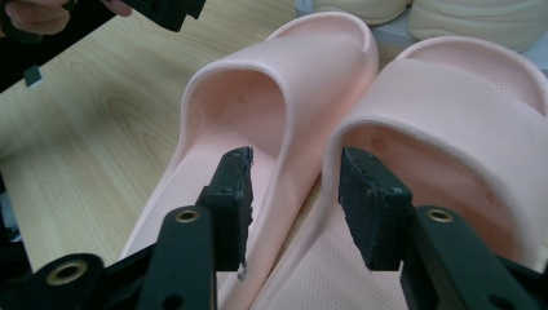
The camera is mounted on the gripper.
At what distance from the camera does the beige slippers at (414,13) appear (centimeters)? about 21.3 cm
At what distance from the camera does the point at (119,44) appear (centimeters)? about 36.7 cm
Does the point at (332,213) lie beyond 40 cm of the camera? nope
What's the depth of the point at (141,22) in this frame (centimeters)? about 38.7 cm
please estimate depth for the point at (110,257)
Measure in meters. about 0.197 m
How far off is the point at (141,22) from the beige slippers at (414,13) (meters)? about 0.347 m
